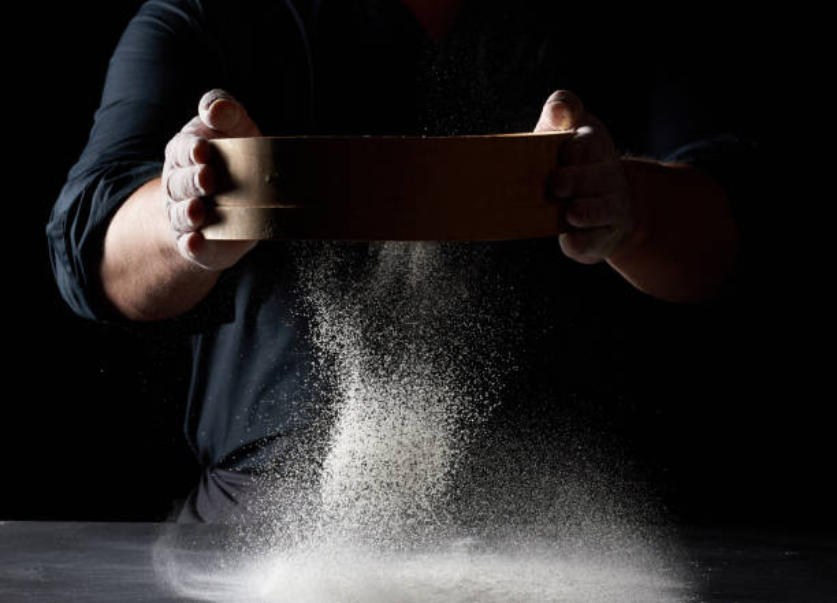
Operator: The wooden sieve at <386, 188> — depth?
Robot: Around 1097 mm.
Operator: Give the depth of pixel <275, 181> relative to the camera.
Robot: Estimated at 1112 mm.
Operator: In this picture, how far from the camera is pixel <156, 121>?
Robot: I'd say 1612 mm.
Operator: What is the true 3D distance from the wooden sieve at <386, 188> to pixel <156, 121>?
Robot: 586 mm
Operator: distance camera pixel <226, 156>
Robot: Estimated at 1141 mm.
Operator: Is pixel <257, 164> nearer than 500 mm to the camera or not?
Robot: No.
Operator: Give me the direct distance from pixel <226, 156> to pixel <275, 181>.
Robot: roughly 54 mm
